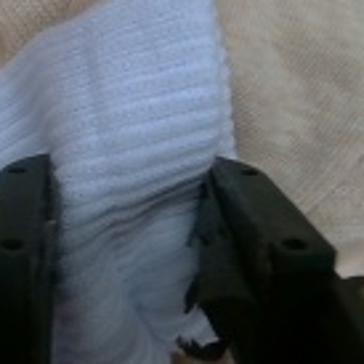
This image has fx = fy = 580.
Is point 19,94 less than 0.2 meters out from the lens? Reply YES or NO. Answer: YES
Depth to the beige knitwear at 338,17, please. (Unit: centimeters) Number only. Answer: 10.9
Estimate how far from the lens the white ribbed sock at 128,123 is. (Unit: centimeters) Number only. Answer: 8.6
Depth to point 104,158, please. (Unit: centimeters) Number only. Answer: 8.6
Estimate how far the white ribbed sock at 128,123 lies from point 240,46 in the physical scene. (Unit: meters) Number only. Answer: 0.031
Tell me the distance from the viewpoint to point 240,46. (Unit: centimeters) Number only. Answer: 10.6
